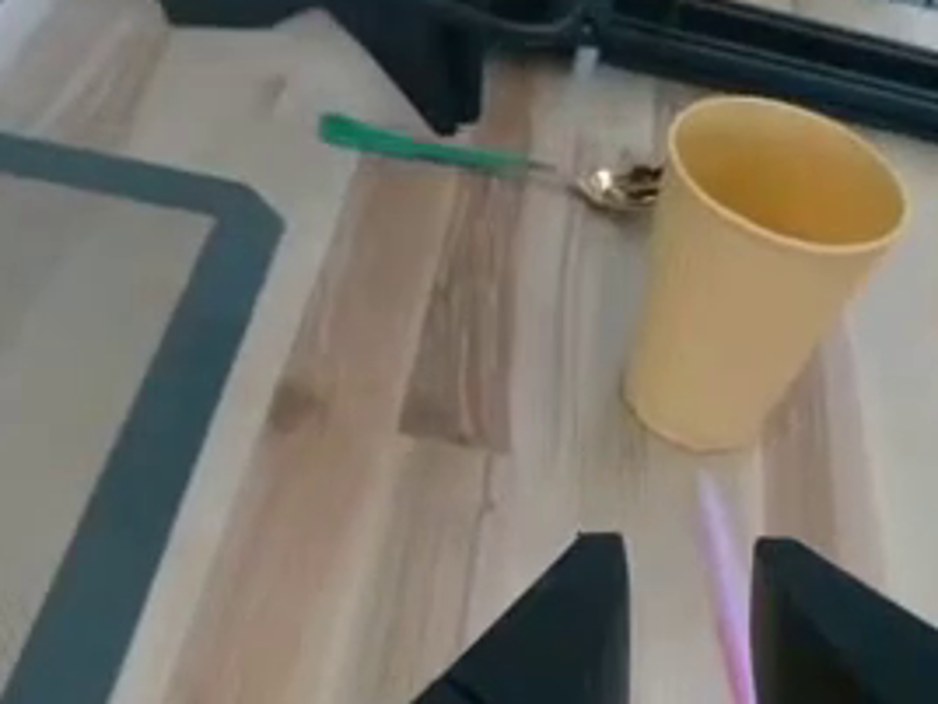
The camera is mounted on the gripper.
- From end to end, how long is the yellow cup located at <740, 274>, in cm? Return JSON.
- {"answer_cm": 12.0}
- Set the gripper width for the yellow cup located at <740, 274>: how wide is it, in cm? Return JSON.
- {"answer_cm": 6.3}
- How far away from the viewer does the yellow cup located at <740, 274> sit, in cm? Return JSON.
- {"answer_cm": 34.9}
